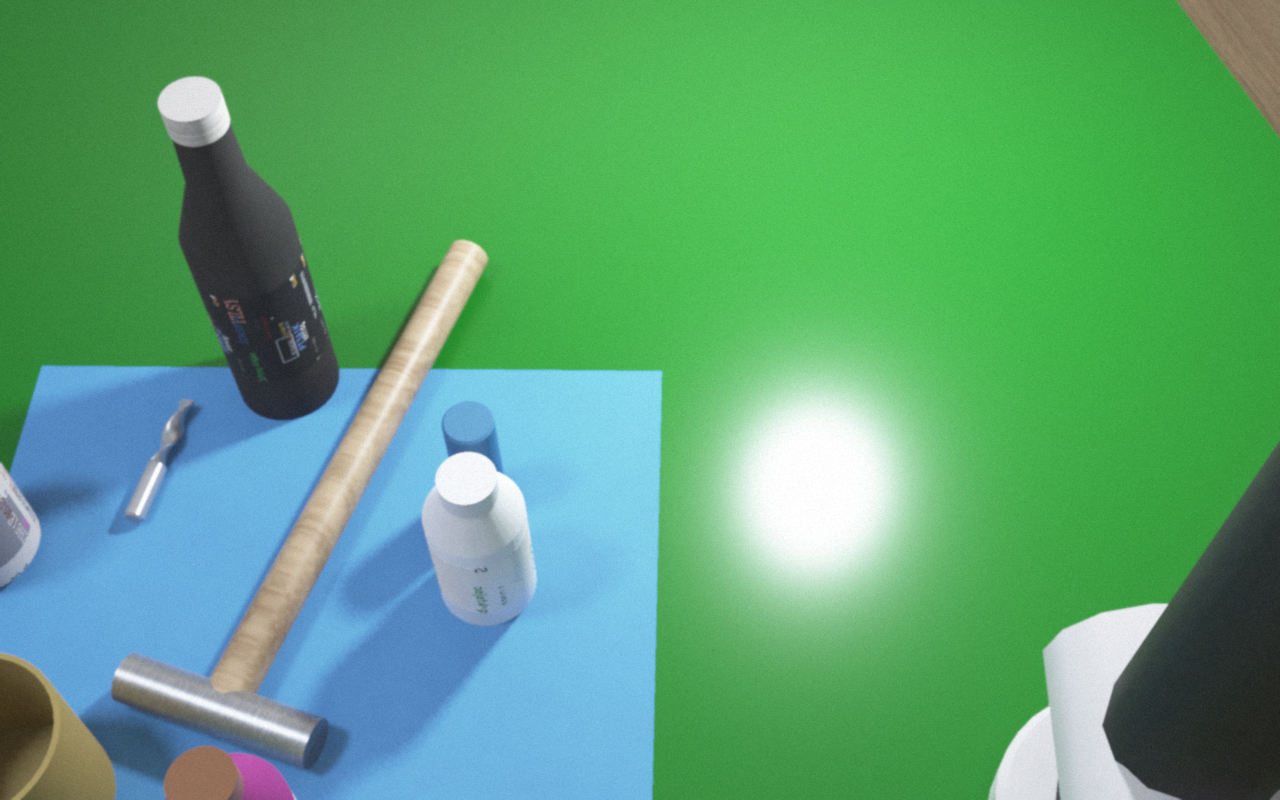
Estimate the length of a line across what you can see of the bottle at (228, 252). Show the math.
Actual size ≈ 5.8 cm
Edge pixels: (190, 268), (295, 226)
Apparent size = √((295 - 190)² + (268 - 226)²) = 113 px
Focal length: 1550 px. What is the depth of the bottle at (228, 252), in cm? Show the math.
Depth = focal length · actual size / apparent size = 1550 · 5.8 / 113 = 79.6 cm
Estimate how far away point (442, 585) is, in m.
0.817
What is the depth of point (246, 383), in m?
0.888
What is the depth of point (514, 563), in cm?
79.5
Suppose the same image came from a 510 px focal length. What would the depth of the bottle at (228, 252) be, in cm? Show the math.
Depth = focal length · actual size / apparent size = 510 · 5.8 / 113 = 26.2 cm
